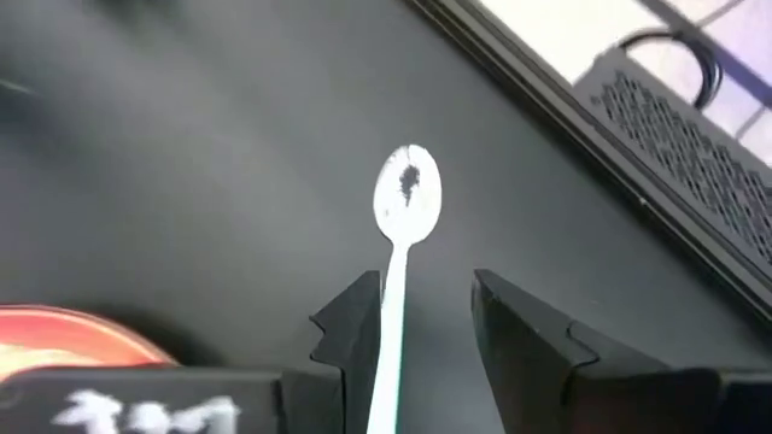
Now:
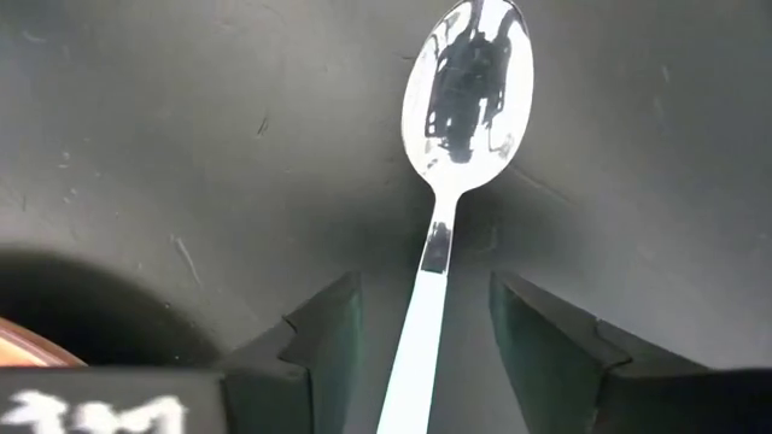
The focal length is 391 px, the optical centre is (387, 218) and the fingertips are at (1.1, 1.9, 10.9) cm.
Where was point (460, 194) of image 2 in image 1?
[410, 245]
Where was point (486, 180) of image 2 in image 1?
[424, 236]
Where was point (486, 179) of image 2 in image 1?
[424, 235]
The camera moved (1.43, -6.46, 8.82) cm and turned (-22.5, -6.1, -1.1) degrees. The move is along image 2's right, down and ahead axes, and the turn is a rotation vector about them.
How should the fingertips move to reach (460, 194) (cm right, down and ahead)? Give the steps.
Same point in image 1: (410, 245)
Lens distortion: small
Without the rotation = (410, 245) rotated by (22.5, 6.1, 1.1) degrees = (456, 87)
Parallax in y = 87 − 194 = -107 px
Pixels from centre = 87 − 218 = -131 px
Depth = (focal length × move down − pixels from centre × move ahead) / parallax = (391 × (-6.46) − (-131) × 8.82) / (-107) = (-2525.86 − (-1155.42)) / (-107) = -1370.44 / (-107) = 12.8 cm
Right of the camera = (x − centre x) × depth / focal length = (460 − 387) × 12.8 / 391 = 2.4 cm
Down from the camera = (y − centre y) × depth / focal length = (194 − 218) × 12.8 / 391 = -0.8 cm
From the fingertips = (right, down, depth) − fingertips = (2.4, -0.8, 12.8) − (1.1, 1.9, 10.9) = (1.3, -2.7, 1.9) cm
Between the fingers? no
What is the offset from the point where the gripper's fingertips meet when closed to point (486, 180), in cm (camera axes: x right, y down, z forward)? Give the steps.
Same point in image 1: (424, 236)
Lens distortion: small
Without the rotation = (424, 236) rotated by (22.5, 6.1, 1.1) degrees = (472, 77)
Parallax in y = 77 − 180 = -103 px
Pixels from centre = 77 − 218 = -141 px
Depth = (focal length × move down − pixels from centre × move ahead) / parallax = (391 × (-6.46) − (-141) × 8.82) / (-103) = (-2525.86 − (-1243.62)) / (-103) = -1282.24 / (-103) = 12.4 cm
Right of the camera = (x − centre x) × depth / focal length = (486 − 387) × 12.4 / 391 = 3.1 cm
Down from the camera = (y − centre y) × depth / focal length = (180 − 218) × 12.4 / 391 = -1.2 cm
From the fingertips = (right, down, depth) − fingertips = (3.1, -1.2, 12.4) − (1.1, 1.9, 10.9) = (2.0, -3.1, 1.5) cm
Between the fingers? no
